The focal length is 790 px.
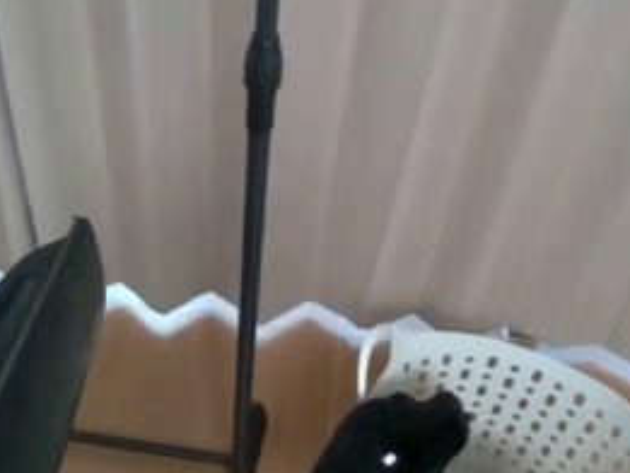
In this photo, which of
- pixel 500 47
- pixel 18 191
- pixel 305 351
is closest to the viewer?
pixel 500 47

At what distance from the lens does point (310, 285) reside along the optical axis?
5.123ft

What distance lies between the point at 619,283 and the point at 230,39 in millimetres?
830

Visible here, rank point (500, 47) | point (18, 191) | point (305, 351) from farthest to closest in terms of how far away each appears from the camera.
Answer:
1. point (305, 351)
2. point (18, 191)
3. point (500, 47)

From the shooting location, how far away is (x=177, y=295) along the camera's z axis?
5.069 feet

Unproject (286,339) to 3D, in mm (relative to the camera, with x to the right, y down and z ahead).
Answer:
(-56, 209, 1576)

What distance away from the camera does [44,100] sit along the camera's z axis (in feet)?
4.055

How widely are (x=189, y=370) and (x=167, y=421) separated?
121 mm

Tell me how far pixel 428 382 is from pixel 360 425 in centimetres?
26.2

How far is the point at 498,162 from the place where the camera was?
4.226ft

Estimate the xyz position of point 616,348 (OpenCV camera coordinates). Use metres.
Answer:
(0.615, 0.230, 1.571)

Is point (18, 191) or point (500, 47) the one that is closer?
point (500, 47)

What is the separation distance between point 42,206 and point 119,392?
36.1 centimetres

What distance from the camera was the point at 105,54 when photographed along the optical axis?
1213mm

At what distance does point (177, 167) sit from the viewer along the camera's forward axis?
134.4 centimetres

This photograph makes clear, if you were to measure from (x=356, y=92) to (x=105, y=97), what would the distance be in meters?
0.399

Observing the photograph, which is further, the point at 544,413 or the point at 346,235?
the point at 346,235

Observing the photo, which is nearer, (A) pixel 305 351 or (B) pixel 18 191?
(B) pixel 18 191

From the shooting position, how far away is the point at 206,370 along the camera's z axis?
4.902ft

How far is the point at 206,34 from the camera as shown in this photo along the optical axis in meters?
1.207

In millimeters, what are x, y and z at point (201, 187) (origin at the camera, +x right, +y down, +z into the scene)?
(-197, -84, 1392)

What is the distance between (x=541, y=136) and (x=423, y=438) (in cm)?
52.7

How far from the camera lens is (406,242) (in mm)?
1417
